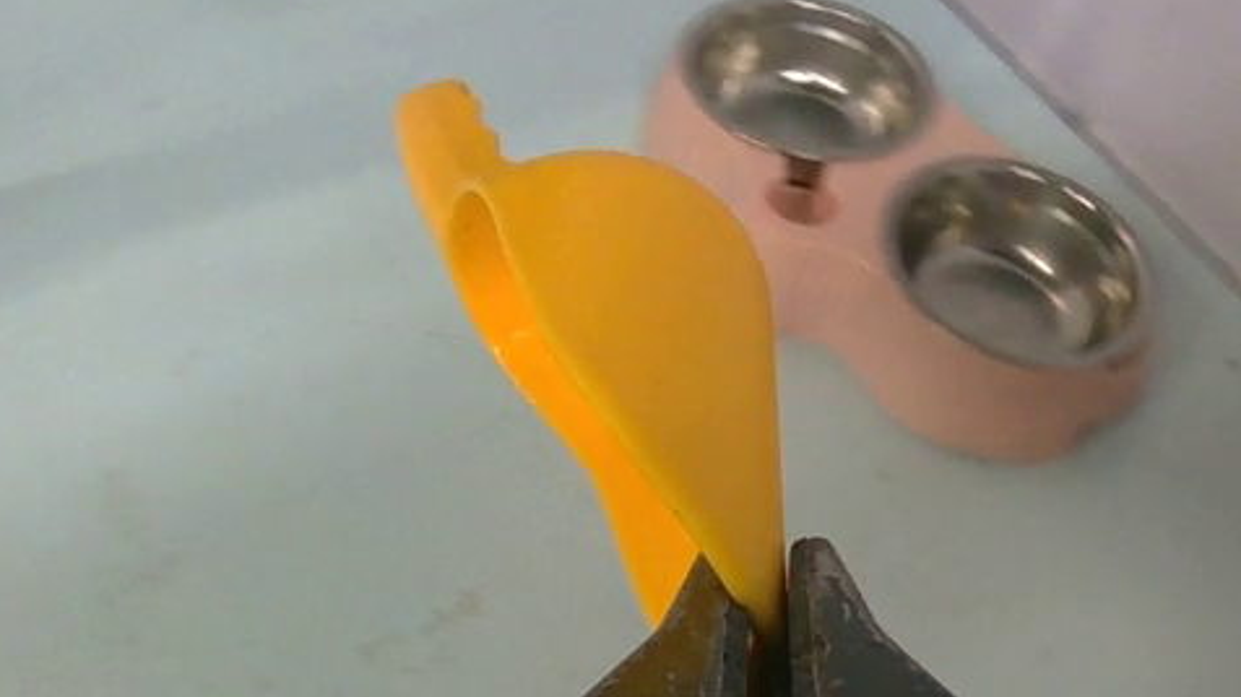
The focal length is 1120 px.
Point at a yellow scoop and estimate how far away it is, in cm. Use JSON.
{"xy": [607, 271], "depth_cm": 15.3}
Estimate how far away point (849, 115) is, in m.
0.604
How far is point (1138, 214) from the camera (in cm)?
63.7
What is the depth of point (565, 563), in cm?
45.6
